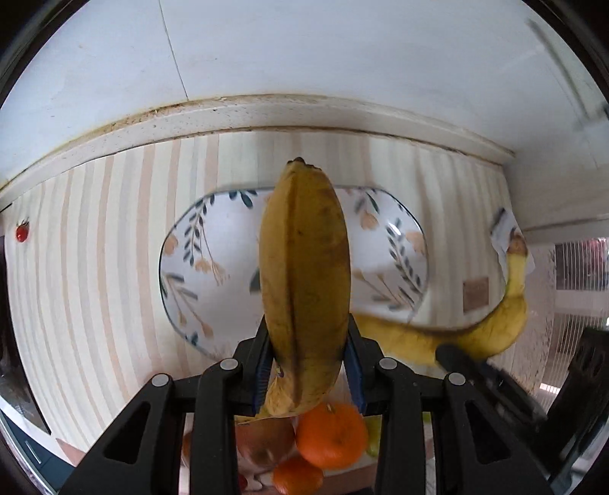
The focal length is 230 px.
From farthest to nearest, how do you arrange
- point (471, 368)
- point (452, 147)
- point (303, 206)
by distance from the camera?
point (452, 147) → point (471, 368) → point (303, 206)

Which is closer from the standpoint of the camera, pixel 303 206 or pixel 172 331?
pixel 303 206

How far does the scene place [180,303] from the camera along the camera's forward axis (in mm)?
217

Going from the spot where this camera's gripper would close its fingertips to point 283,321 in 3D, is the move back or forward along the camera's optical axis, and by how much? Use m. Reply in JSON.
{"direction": "back", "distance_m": 0.045}

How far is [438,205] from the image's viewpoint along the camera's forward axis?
28.6cm

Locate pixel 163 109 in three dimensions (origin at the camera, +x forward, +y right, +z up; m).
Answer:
(0.155, -0.133, 0.140)

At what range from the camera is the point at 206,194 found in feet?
0.752

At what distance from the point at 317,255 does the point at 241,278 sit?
0.159m

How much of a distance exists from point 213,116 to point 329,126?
0.126 metres

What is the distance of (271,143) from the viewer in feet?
0.786

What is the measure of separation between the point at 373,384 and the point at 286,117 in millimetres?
239

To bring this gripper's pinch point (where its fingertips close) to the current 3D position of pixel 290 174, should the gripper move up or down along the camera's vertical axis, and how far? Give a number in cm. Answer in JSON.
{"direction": "up", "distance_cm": 6.7}

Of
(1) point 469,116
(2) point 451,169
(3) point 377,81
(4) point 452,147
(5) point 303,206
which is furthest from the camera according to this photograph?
(2) point 451,169

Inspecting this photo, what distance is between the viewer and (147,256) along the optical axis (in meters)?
0.213

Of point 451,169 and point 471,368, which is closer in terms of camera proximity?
point 471,368

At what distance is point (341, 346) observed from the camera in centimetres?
9.2

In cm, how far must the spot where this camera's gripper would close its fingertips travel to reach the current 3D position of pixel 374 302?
14.3

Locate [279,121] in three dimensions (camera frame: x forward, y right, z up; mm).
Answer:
(216, -28, 144)

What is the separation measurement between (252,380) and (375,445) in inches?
8.48

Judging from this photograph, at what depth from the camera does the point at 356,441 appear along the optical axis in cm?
17.8

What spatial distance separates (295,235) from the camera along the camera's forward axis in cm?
7.9

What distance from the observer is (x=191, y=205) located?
225 millimetres

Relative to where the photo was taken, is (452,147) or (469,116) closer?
(469,116)

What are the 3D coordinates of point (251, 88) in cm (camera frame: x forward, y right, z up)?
(15.8, -4.6, 14.7)

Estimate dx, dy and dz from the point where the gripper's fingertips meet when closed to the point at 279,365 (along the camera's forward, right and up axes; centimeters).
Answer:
(-3.6, -1.1, -1.2)

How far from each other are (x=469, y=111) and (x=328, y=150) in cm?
17.9

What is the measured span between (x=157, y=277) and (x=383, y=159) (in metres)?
0.303
